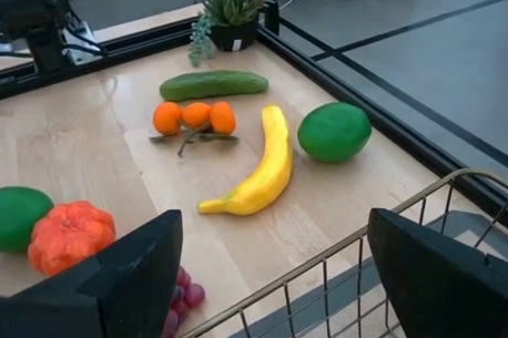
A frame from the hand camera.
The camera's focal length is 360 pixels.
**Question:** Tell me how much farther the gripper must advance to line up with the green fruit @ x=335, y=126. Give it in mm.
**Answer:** 288 millimeters

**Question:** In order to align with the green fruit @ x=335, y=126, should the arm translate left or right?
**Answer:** Right

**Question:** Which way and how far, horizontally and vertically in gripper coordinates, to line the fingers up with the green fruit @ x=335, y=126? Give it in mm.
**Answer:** Right by 94 millimeters, down by 48 millimeters

